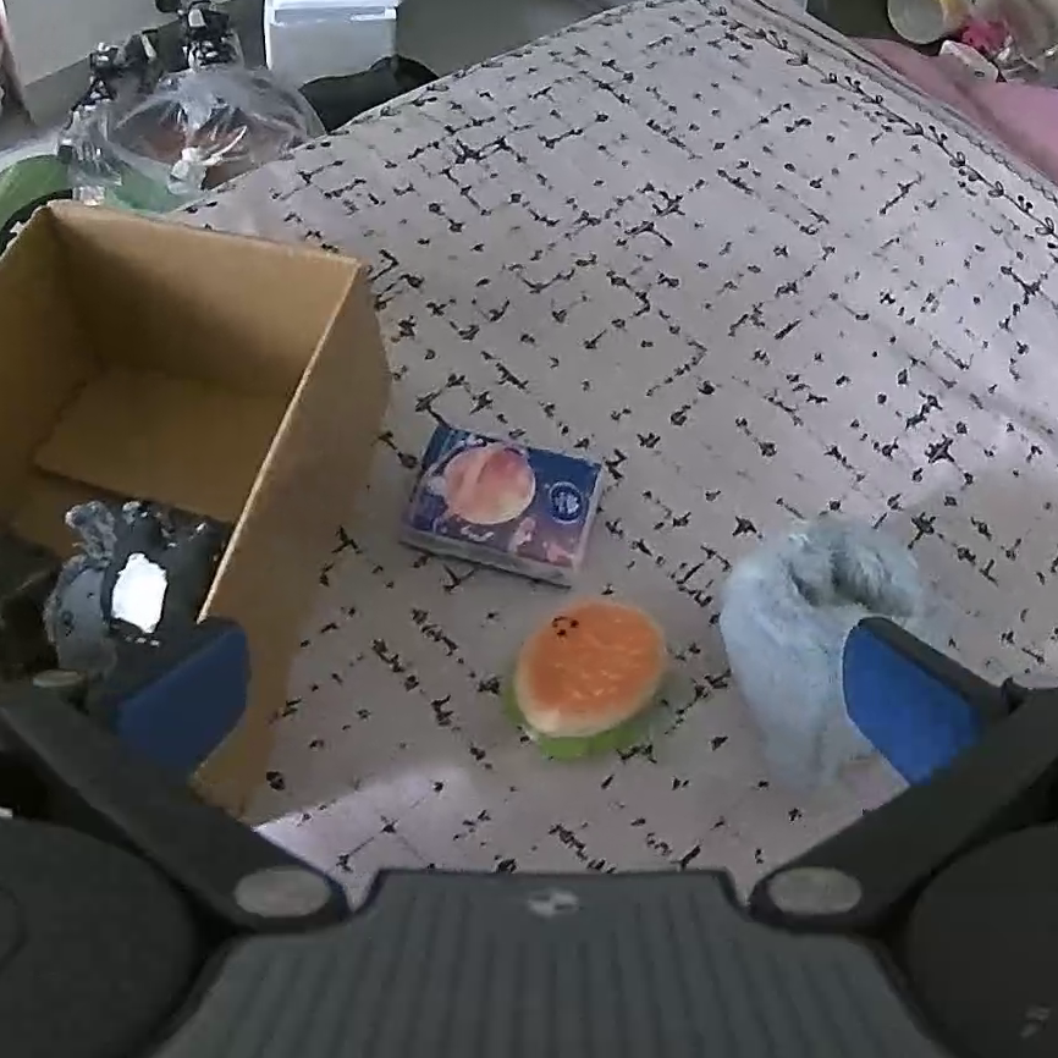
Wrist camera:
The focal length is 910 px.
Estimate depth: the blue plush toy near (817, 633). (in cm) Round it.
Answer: The camera is 27cm from the blue plush toy near (817, 633).
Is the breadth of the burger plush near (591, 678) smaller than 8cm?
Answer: Yep.
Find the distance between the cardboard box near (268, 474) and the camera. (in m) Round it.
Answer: Roughly 0.26m.
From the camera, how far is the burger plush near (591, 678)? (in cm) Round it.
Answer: The depth is 30cm.
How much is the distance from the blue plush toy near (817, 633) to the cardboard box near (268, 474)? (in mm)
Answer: Just about 176mm.
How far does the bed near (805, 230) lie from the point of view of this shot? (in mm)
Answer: I'd estimate 488mm.
